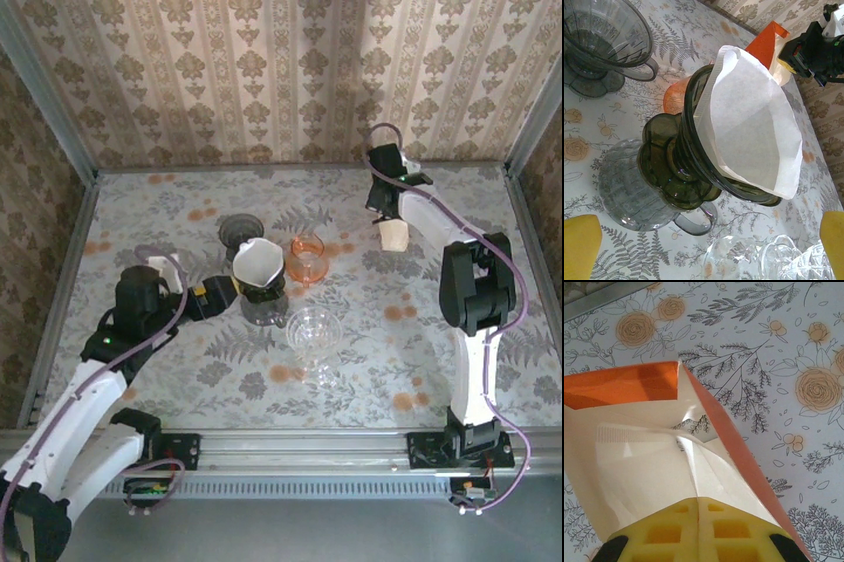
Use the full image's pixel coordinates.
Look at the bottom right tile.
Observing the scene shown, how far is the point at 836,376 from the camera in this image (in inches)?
8.09

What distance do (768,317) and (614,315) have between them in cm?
15.4

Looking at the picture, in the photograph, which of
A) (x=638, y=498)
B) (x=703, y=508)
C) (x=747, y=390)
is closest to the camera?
(x=703, y=508)

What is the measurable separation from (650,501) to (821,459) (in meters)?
0.146

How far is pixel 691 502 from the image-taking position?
0.083 metres

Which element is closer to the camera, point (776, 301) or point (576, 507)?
point (576, 507)

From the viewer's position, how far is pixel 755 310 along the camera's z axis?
8.74 inches

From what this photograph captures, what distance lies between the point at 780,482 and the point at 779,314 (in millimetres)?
156

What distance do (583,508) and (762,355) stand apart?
208 mm

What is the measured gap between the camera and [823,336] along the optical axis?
0.701 ft

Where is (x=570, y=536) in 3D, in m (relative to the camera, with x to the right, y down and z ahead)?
(-0.113, 0.097, 0.186)

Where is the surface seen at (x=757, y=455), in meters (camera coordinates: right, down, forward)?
(0.045, 0.028, 0.194)

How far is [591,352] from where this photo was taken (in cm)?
22.0

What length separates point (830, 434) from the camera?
0.195 meters

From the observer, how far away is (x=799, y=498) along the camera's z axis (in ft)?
0.610

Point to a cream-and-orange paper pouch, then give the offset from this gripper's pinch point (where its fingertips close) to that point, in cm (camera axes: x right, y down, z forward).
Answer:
[640,457], offset (-5.1, -0.6, 9.6)

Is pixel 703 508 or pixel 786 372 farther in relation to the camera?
pixel 786 372

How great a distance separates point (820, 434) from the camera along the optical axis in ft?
0.641
